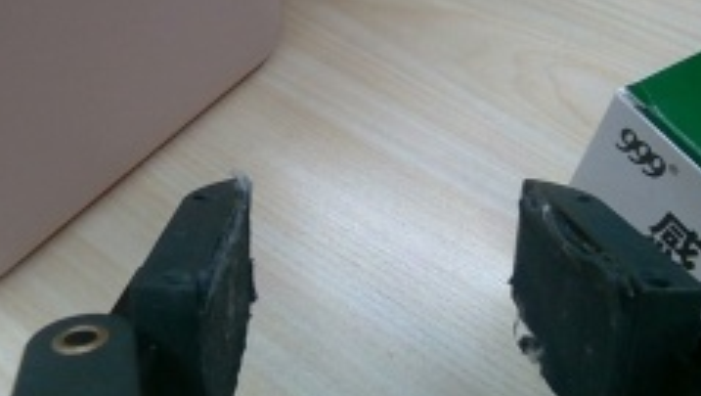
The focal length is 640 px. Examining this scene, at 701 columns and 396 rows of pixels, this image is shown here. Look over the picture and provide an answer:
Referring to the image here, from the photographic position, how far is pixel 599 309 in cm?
7.7

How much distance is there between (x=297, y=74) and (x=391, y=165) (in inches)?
2.01

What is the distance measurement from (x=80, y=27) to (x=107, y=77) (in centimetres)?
1.9

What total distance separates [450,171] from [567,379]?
0.401ft

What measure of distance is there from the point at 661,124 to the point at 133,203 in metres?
0.144

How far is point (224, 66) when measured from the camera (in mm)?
209

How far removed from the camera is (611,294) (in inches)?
2.94

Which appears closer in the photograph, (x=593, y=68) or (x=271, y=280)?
(x=271, y=280)

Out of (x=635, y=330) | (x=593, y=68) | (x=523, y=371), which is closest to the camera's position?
(x=635, y=330)

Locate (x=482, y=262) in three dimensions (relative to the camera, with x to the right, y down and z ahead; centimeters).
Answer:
(3.8, 1.8, 18.6)

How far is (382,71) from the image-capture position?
230 millimetres

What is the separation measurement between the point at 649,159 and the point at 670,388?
62 mm

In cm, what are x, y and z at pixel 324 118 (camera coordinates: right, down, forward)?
(-0.9, -2.7, 21.5)

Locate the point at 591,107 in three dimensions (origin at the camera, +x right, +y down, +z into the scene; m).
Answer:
(0.083, -0.032, 0.224)

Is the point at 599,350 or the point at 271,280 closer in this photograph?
the point at 599,350

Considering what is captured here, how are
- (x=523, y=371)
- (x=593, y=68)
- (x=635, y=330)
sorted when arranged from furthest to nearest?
1. (x=593, y=68)
2. (x=523, y=371)
3. (x=635, y=330)

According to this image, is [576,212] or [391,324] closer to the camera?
[576,212]

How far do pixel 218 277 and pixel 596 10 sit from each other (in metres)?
0.228

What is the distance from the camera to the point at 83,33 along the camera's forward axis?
0.497ft

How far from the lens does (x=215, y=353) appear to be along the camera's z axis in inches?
2.99

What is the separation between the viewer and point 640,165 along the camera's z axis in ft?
0.417

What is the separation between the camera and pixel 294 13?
0.809 feet

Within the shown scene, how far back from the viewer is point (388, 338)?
171 millimetres
